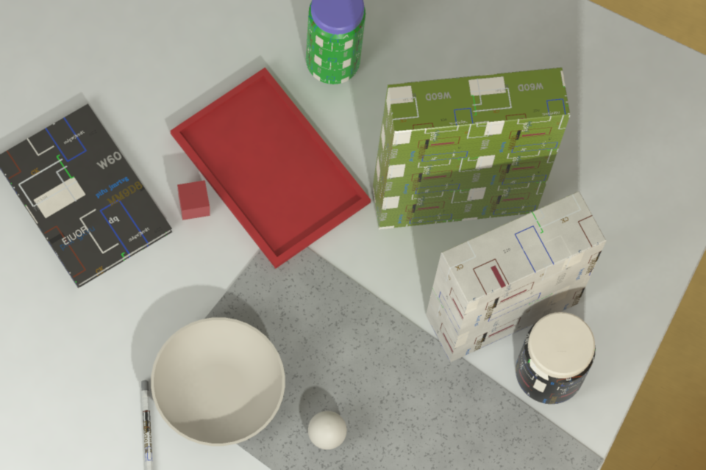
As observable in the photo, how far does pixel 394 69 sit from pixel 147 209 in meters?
0.341

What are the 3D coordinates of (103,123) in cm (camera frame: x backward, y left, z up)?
(-266.6, 29.1, 13.1)

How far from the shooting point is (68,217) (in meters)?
2.612

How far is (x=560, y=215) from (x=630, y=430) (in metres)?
0.999

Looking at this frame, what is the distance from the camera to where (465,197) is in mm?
2570

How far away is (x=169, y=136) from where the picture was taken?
266.4 centimetres

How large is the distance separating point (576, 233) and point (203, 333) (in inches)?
17.48

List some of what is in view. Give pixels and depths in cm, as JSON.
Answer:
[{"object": "box", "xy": [513, 275], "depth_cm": 239.1}, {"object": "jar", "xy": [555, 358], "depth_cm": 247.5}]

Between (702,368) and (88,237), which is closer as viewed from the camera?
(88,237)

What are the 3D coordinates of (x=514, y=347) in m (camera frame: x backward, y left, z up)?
(-2.596, -0.183, -0.128)

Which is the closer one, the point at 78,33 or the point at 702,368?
the point at 78,33

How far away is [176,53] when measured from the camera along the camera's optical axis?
269.9cm

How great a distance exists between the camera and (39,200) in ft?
8.585

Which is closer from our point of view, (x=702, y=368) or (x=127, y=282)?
(x=127, y=282)

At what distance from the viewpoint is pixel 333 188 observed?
8.680 feet

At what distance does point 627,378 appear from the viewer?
2590 millimetres

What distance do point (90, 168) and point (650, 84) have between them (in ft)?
2.187

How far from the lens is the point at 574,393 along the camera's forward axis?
256.0 centimetres
